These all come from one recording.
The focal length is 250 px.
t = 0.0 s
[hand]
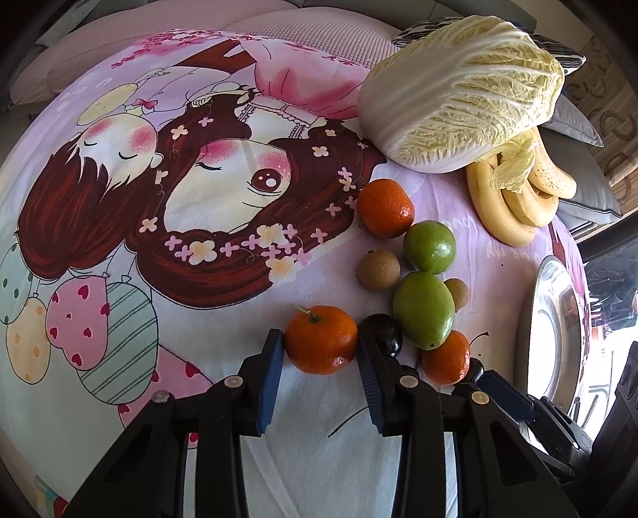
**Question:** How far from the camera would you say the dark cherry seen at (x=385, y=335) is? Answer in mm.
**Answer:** The camera is 128mm from the dark cherry seen at (x=385, y=335).

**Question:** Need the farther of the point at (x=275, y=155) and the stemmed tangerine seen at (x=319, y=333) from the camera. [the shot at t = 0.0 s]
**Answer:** I'd go with the point at (x=275, y=155).

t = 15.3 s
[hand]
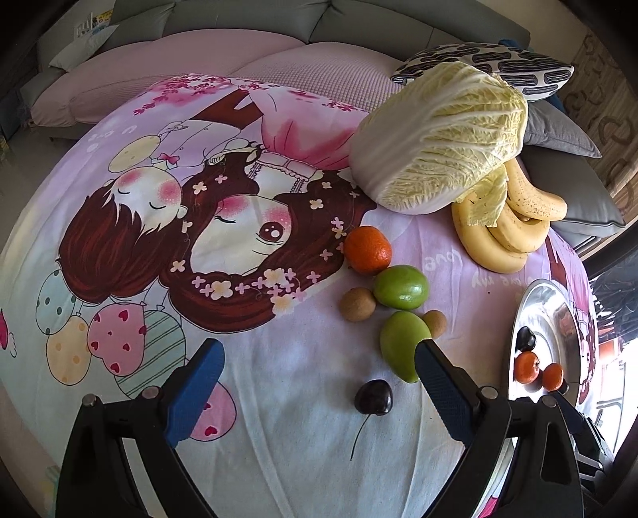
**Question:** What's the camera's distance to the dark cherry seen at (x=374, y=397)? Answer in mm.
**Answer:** 149mm, roughly.

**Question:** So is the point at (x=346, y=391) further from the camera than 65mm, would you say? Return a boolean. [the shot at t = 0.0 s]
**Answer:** true

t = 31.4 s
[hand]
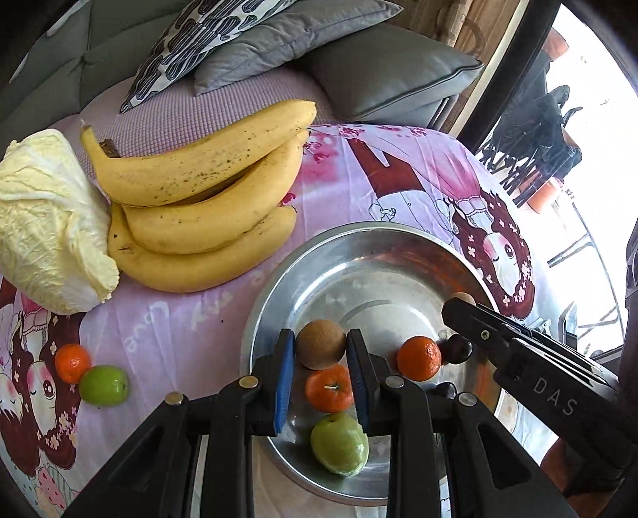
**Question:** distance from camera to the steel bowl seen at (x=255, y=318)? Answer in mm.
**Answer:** Approximately 160mm.

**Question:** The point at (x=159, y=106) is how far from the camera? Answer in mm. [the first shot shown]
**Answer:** Somewhere near 136mm.

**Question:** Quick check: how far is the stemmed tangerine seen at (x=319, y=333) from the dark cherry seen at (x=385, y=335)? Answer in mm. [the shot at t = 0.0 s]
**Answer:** 40mm

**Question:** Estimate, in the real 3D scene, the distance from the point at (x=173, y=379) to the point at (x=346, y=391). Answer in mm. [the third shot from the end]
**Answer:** Approximately 98mm.

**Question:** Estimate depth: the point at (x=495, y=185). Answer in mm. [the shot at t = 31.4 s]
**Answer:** Roughly 337mm.

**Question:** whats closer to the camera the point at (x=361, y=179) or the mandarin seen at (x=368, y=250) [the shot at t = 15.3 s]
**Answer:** Closer: the mandarin seen at (x=368, y=250)

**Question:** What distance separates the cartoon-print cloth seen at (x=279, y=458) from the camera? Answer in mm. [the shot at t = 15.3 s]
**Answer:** The camera is 133mm from the cartoon-print cloth seen at (x=279, y=458).

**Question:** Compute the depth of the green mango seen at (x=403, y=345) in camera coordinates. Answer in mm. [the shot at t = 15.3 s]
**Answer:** Roughly 157mm.

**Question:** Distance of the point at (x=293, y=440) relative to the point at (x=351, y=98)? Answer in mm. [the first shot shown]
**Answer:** Straight line: 305mm.

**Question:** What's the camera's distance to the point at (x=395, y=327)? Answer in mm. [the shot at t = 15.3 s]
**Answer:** About 165mm.

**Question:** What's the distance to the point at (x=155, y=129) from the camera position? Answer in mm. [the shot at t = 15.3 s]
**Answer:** 213mm, roughly.

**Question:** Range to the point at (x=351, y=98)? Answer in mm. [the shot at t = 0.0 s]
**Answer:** 213mm or so.

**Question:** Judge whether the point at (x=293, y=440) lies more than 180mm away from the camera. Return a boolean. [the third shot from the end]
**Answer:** false

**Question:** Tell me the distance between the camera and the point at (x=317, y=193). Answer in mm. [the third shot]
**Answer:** Around 257mm.

